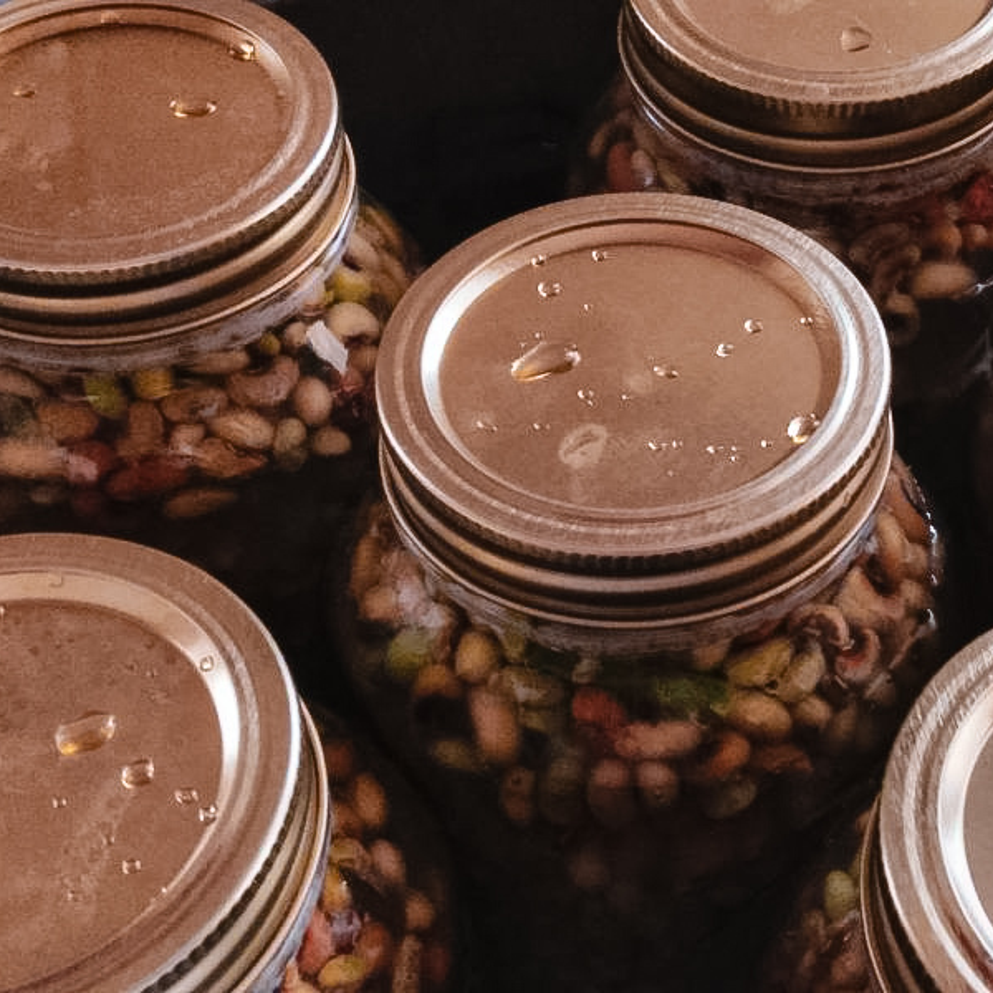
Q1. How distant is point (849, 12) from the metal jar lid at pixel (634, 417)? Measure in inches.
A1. Measured in 3D, the distance from the metal jar lid at pixel (634, 417) to point (849, 12) is 4.1 in.

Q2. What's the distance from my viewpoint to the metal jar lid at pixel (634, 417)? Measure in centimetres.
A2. In this image, the depth of the metal jar lid at pixel (634, 417) is roughly 32.6 cm.

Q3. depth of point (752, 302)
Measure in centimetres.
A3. Point (752, 302) appears at a camera distance of 34.4 cm.

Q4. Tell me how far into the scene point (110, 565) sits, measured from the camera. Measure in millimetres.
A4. The range from the camera to point (110, 565) is 318 mm.

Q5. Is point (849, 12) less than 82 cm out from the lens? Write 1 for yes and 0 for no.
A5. 1

